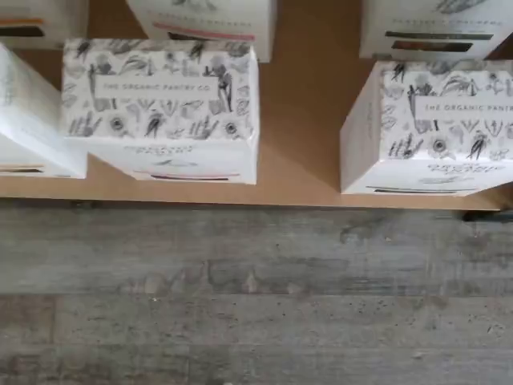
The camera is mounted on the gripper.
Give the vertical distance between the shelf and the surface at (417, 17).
Its height is 8.8 cm.
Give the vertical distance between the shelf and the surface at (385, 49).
Its height is 2.7 cm.
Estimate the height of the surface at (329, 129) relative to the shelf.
It's 0.0 cm up.
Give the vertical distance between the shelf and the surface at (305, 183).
Its height is 0.0 cm.
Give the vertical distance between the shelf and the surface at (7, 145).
Its height is 13.1 cm.
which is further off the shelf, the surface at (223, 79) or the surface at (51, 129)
It's the surface at (223, 79).
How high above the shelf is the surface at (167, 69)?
It's 18.5 cm up.
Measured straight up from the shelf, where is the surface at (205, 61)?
Its height is 18.6 cm.
